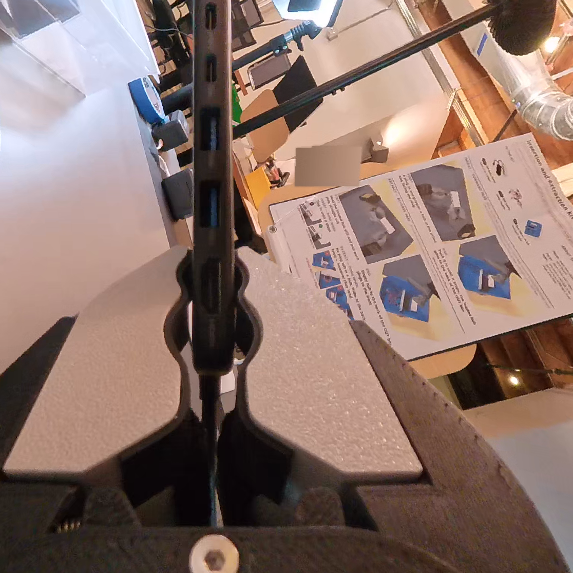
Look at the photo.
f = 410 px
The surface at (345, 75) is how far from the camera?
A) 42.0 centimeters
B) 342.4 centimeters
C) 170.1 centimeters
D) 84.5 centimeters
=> C) 170.1 centimeters
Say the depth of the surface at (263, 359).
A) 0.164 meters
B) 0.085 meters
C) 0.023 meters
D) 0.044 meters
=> B) 0.085 meters
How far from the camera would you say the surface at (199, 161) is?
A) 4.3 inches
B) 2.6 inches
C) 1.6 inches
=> A) 4.3 inches
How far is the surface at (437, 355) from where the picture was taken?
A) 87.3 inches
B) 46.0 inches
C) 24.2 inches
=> C) 24.2 inches
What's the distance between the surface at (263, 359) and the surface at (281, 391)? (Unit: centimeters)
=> 0.9 centimeters
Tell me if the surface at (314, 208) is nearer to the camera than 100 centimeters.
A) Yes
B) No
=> A) Yes
